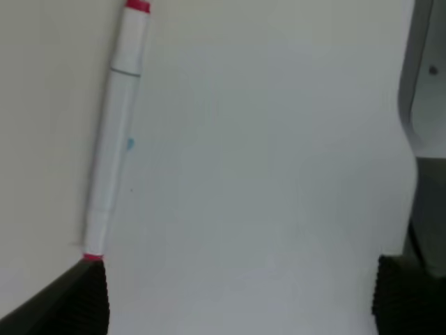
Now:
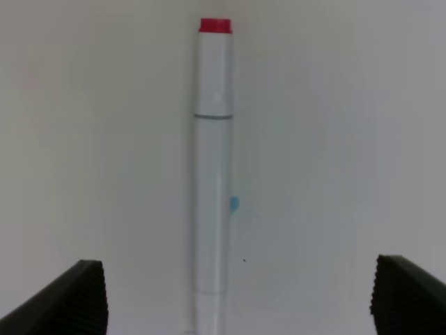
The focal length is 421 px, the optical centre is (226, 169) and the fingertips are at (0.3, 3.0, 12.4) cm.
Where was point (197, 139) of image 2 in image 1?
[110, 87]
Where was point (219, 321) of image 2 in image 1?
[105, 234]
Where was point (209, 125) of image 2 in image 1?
[122, 78]
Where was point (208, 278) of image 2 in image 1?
[101, 197]
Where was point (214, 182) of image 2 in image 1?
[118, 122]
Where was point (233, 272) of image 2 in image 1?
[121, 197]
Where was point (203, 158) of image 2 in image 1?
[112, 102]
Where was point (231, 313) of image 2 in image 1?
[115, 229]
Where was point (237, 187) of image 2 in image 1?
[135, 131]
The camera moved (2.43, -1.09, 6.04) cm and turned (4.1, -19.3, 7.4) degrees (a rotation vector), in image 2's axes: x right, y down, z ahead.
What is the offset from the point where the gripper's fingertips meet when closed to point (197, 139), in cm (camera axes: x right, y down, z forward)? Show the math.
Same point in image 1: (110, 87)
Lens distortion: small
With the camera's turn undone = (110, 87) rotated by (-4.1, 19.3, -7.4) degrees = (248, 126)
Shift in x = 248 - 197 = 51 px
Pixels from centre = 248 - 226 = 22 px
Depth = (focal length * move right - pixels from centre * move ahead) / shift = (421 * 2.43 - 22 * 6.04) / 51 = (1023.03 - 132.88) / 51 = 890.15 / 51 = 17.5 cm
Right of the camera = (x - centre x) * depth / focal length = (197 - 226) * 17.5 / 421 = -1.2 cm
Down from the camera = (y - centre y) * depth / focal length = (139 - 169) * 17.5 / 421 = -1.2 cm
From the fingertips = (right, down, depth) - fingertips = (-1.2, -1.2, 17.5) - (0.3, 3.0, 12.4) = (-1.5, -4.2, 5.1) cm
Between the fingers? no
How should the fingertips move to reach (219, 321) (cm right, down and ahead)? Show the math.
Same point in image 1: (105, 234)
Lens distortion: small
With the camera's turn undone = (105, 234) rotated by (-4.1, 19.3, -7.4) degrees = (260, 268)
Shift in y = 268 - 321 = -53 px
Pixels from centre = 268 - 169 = 99 px
Depth = (focal length * move down - pixels from centre * move ahead) / shift = (421 * (-1.09) - 99 * 6.04) / (-53) = (-458.89 - 597.96) / (-53) = -1056.85 / (-53) = 19.9 cm
Right of the camera = (x - centre x) * depth / focal length = (219 - 226) * 19.9 / 421 = -0.3 cm
Down from the camera = (y - centre y) * depth / focal length = (321 - 169) * 19.9 / 421 = 7.2 cm
From the fingertips = (right, down, depth) - fingertips = (-0.3, 7.2, 19.9) - (0.3, 3.0, 12.4) = (-0.6, 4.2, 7.5) cm
Between the fingers? no
